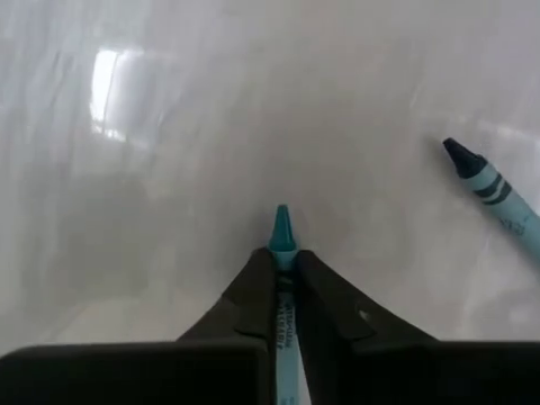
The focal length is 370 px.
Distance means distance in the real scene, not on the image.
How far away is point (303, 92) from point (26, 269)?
95 mm

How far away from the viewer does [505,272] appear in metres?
0.12

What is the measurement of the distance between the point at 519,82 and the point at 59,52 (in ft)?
0.41

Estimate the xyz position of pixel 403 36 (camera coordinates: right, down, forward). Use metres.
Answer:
(0.035, -0.044, 0.099)

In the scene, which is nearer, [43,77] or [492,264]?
[43,77]

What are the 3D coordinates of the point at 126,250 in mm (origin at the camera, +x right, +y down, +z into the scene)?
(-42, 14, 105)

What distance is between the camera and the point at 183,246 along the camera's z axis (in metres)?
0.11

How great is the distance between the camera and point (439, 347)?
0.119 feet

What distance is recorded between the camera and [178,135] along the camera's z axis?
0.10m

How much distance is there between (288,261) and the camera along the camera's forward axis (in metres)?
0.10

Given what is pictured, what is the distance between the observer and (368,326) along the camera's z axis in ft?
0.21

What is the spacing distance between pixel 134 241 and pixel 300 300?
0.05 meters

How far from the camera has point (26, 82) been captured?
9.3cm

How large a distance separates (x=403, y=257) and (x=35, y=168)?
11.0 cm

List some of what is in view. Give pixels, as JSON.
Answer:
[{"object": "teal crayon", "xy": [280, 230]}]

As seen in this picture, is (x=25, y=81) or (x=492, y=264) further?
(x=492, y=264)

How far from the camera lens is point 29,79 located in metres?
0.09
